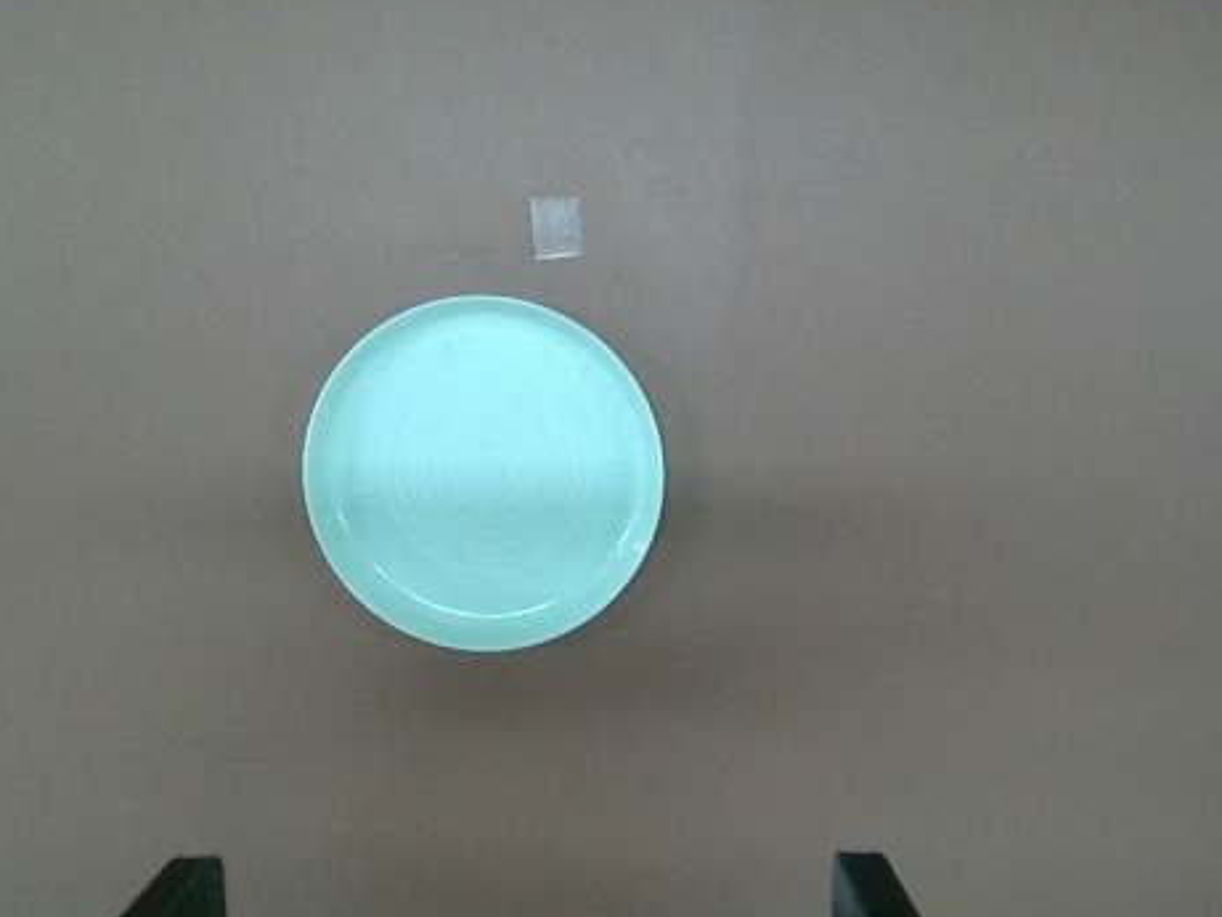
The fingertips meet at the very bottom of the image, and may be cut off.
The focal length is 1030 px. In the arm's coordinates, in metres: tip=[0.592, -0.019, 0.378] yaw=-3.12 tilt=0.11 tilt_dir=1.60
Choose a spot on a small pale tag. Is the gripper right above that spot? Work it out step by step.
Small pale tag: pixel (560, 229)
Where the gripper would land: (574, 465)
Gap right in the image ≈ -0.004 m
Gap up in the image ≈ 0.121 m
Image right, in the arm's axes = (cos(yaw), sin(yaw)) = (cos(-3.12), sin(-3.12)) = (-1.000, -0.022)
Image up, in the arm's axes = (-sin(yaw), cos(yaw)) = (0.022, -1.000)
Move = gap right · image right + gap up · image up = -0.004 · (-1.000, -0.022) + 0.121 · (0.022, -1.000) = (0.007, -0.121) m
New position = tip + move = (0.592, -0.019) + (0.007, -0.121) = (0.599, -0.140) m
Distance to move = √(0.007² + (-0.121)²) = 0.121 m
Lined up (within 0.02 m)? 0.121 ≥ 0.02, so no
